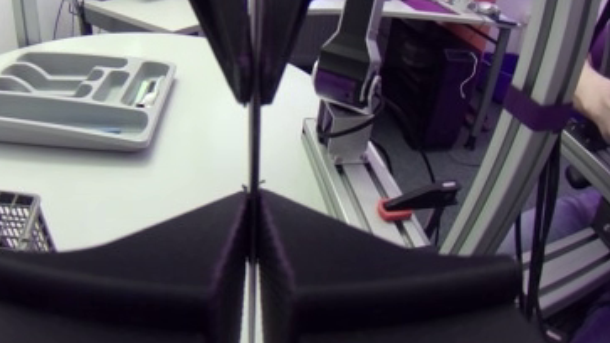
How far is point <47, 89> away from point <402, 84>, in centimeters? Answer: 182.0 cm
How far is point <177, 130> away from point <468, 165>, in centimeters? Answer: 167.3 cm
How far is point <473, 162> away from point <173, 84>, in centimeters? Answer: 167.1 cm
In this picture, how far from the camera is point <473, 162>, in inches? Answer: 74.9 in
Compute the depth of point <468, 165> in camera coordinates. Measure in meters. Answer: 1.875 m
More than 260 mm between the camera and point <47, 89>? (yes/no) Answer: yes
